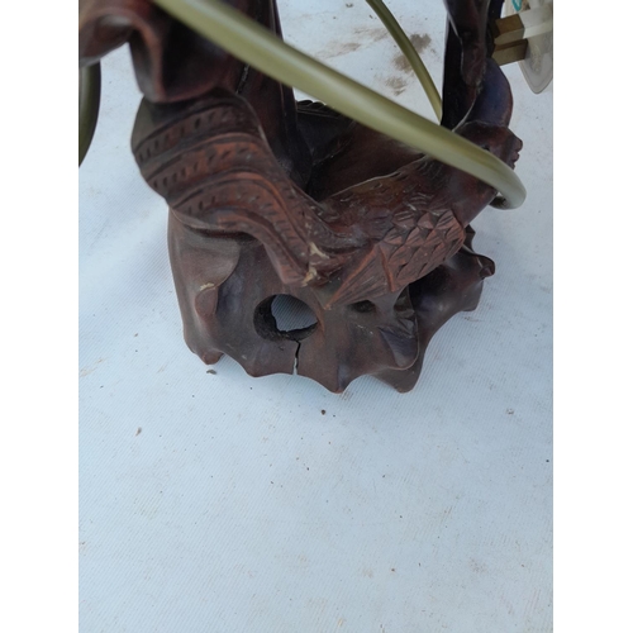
Query: How far away from the viewer does the carved wooden base at (318, 334) sit? No need to be exact.
Result: 0.44 meters
